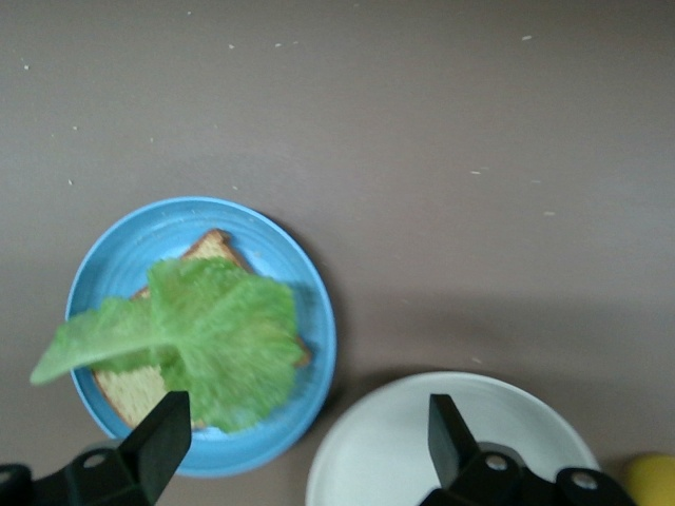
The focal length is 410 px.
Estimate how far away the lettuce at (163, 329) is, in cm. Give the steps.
Actual size ≈ 14.6 cm
Endpoints: (86, 311), (295, 362)
Apparent size = √((295 - 86)² + (362 - 311)²) = 215 px
Distance = focal length · actual size / apparent size = 410 · 14.6 / 215 = 27.8 cm
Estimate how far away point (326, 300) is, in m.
0.28
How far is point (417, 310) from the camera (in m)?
0.30
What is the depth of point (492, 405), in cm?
28.1
